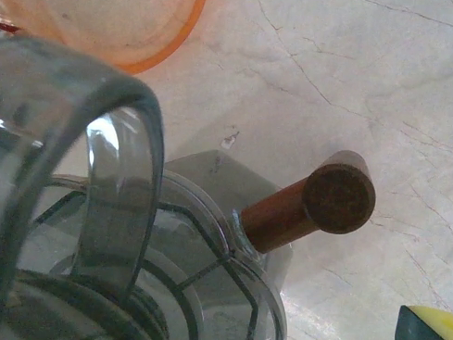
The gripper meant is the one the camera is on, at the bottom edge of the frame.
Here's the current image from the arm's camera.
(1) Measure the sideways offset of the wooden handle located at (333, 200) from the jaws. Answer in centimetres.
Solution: Right: 1.9 cm.
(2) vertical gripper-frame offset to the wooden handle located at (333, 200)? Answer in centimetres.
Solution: Up: 2.7 cm.
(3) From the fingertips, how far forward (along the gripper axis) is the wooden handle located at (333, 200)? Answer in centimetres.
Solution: 1.6 cm.
